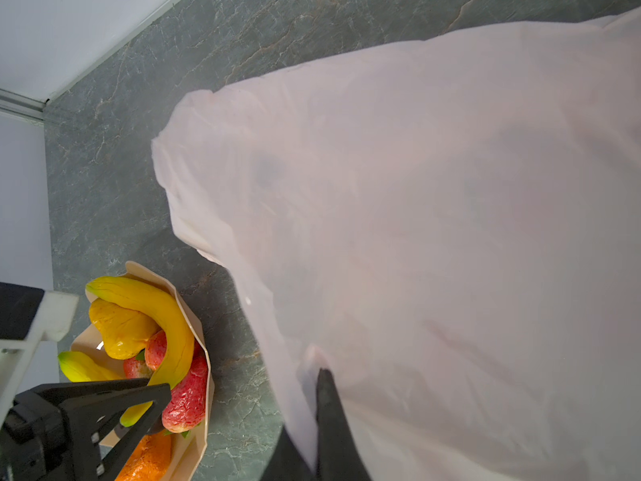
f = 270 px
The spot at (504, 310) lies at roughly 8.4 inches from the camera.
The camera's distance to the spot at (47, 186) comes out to 20.9 inches.
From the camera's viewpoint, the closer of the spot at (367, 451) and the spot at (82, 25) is the spot at (367, 451).
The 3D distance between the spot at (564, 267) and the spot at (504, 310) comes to 1.9 inches.
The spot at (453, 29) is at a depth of 8.7 inches.
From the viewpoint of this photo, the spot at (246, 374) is 12.2 inches away.
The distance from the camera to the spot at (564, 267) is 7.9 inches.
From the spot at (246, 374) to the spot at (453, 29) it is 14.7 inches.
